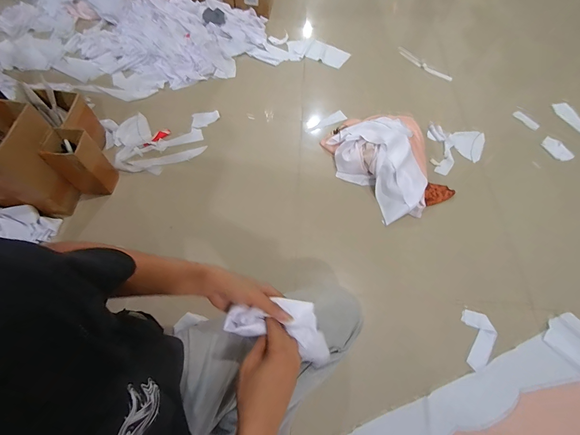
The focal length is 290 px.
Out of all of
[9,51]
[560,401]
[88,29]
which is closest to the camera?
[560,401]

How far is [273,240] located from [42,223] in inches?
22.93

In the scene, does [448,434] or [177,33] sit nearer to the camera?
[448,434]

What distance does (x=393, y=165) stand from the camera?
0.808 m

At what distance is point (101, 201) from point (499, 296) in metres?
1.084

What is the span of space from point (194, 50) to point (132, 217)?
2.268 ft

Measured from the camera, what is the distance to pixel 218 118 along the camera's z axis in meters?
0.959

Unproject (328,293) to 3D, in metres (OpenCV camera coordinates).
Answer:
(0.074, 0.147, 0.556)

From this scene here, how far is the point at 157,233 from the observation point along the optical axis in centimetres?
73.4

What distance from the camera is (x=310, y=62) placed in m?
1.142

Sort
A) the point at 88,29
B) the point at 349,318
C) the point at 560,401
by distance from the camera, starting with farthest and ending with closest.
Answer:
the point at 88,29, the point at 560,401, the point at 349,318

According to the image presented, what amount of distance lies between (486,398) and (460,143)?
2.415 ft

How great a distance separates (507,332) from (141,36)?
1485mm

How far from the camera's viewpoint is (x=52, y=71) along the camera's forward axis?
101.3 cm

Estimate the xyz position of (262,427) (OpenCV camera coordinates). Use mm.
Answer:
(-31, 243, 332)

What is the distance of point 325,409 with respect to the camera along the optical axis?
0.572 m

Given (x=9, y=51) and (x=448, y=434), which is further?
(x=9, y=51)

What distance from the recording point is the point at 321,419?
1.855 ft

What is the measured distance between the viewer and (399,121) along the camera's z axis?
895 millimetres

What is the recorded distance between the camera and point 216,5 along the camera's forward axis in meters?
1.184

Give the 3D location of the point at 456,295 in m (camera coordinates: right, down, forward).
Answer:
(0.426, 0.200, 0.735)

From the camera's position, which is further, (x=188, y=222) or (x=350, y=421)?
(x=188, y=222)

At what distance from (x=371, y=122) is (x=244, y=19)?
0.745 meters
